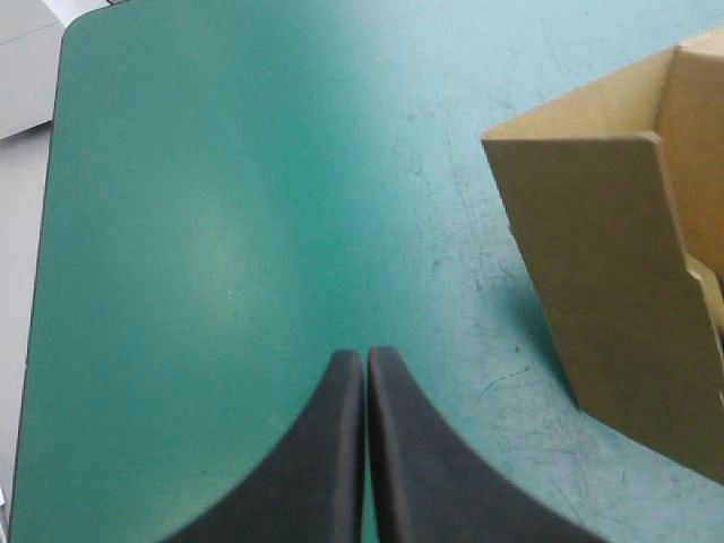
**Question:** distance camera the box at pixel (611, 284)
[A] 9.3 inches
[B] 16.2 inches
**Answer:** A

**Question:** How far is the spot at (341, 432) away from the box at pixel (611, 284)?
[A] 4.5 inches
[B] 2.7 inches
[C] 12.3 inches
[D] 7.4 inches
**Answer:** D

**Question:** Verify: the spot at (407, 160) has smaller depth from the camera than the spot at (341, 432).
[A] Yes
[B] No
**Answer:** B

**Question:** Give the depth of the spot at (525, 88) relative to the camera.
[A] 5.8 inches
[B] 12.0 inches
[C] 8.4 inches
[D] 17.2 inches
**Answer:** D

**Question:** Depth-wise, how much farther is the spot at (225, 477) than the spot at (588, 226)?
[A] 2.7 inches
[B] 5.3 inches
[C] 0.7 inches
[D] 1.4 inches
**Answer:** B

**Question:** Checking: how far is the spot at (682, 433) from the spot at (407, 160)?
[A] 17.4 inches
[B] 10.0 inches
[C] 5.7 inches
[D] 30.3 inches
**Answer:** B

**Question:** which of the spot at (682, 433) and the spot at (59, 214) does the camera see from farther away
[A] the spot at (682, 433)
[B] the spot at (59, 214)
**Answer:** B

